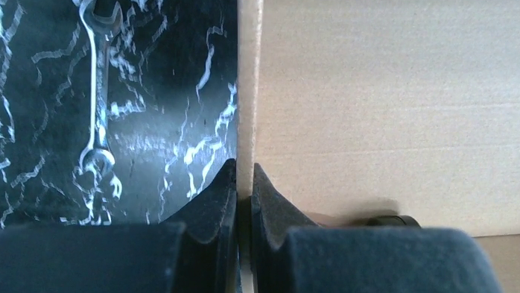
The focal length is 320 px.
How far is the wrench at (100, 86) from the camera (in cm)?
33.6
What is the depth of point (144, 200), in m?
0.380
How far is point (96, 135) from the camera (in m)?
0.342
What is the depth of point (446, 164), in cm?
23.2
